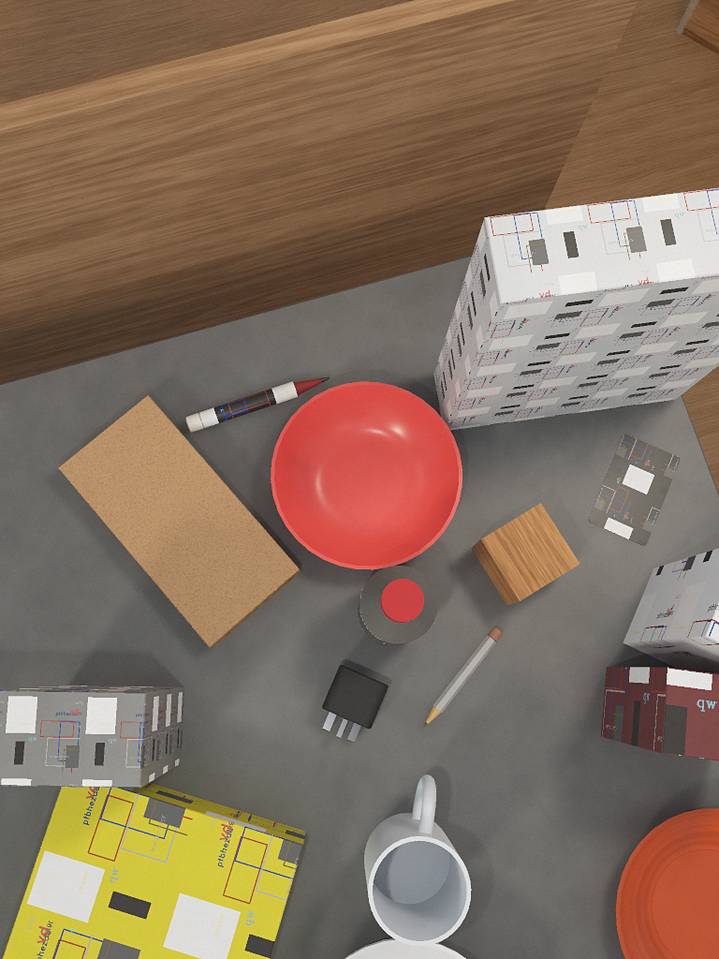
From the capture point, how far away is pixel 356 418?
82.8 centimetres

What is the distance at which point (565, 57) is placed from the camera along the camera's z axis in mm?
800

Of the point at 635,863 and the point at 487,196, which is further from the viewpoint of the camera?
the point at 487,196

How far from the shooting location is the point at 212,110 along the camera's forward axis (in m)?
0.728

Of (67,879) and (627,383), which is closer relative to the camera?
(67,879)

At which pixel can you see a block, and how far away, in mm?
[524,554], 763 mm

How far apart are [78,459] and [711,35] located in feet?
4.443

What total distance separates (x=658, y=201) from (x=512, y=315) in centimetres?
10.5

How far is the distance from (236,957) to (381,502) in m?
0.368

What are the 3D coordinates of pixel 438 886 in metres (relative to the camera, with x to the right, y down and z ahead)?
(0.063, 0.324, 0.764)

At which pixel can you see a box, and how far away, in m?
(89, 735), 0.627 m

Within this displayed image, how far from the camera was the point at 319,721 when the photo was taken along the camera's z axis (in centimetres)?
79.1

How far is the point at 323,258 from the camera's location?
41.29 inches

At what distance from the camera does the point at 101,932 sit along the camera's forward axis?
0.701 meters

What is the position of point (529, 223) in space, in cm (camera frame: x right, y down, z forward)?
(9.8, -14.7, 55.2)

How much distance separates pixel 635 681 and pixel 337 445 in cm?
31.0

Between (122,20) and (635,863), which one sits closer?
(635,863)

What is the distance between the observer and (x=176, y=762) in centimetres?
76.0

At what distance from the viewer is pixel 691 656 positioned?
0.722 meters
